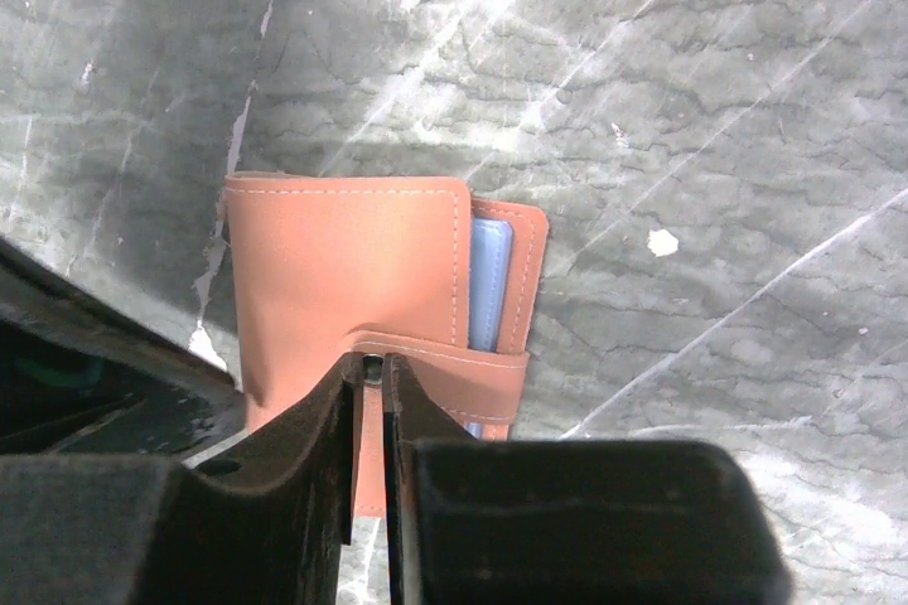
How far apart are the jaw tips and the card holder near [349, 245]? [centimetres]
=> ~3.4 cm
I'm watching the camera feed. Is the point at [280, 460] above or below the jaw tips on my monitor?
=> below
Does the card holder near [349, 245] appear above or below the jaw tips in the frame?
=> above
